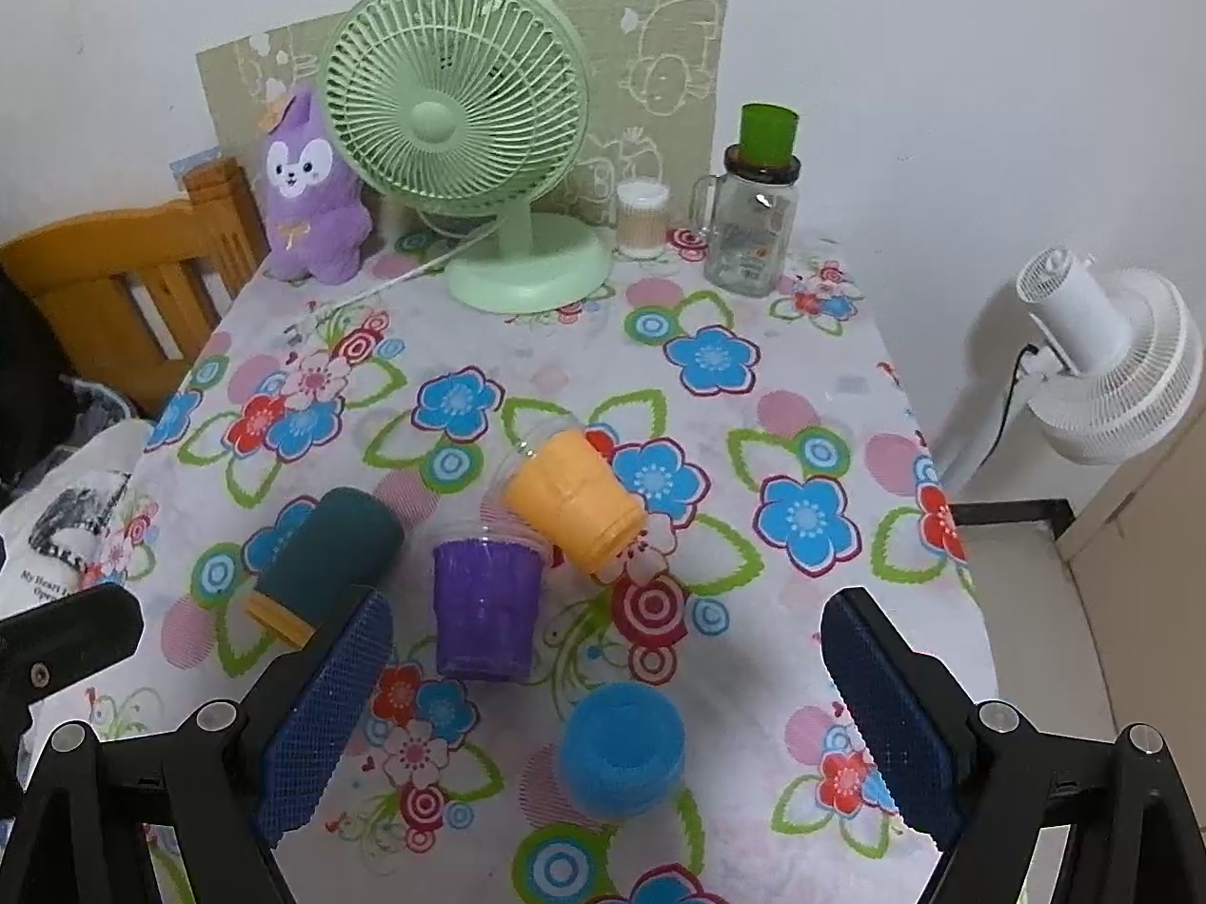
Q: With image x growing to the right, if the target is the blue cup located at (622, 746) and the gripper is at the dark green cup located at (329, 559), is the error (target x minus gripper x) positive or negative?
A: positive
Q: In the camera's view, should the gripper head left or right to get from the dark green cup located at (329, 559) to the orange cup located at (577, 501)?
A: right
